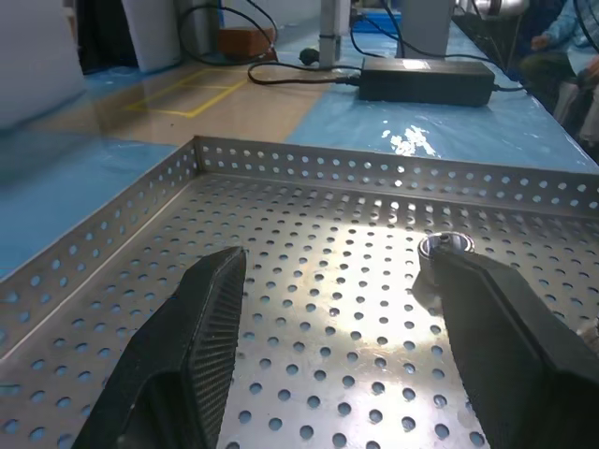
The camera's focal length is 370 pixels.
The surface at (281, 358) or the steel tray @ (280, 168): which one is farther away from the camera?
steel tray @ (280, 168)
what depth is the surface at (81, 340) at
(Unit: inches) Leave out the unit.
7.8
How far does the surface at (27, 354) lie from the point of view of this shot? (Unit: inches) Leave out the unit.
7.6
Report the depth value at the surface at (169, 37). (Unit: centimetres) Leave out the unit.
75.9
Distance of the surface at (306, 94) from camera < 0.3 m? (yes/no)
No
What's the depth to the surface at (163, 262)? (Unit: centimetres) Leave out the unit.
25.3
